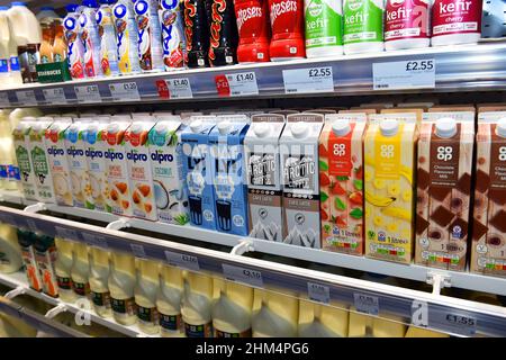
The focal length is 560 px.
The camera sees the point at (346,254) at a depth of 35 inches.
The price tag seen at (404,74) sits 30 inches from the camera.
Judging by eye, the co-op branded carton seen at (444,189) is 31 inches from the camera.
The depth at the point at (267,223) is 38 inches.
Going straight from the co-op branded carton seen at (444,189) to the price tag seen at (404,74) covers 7 inches.
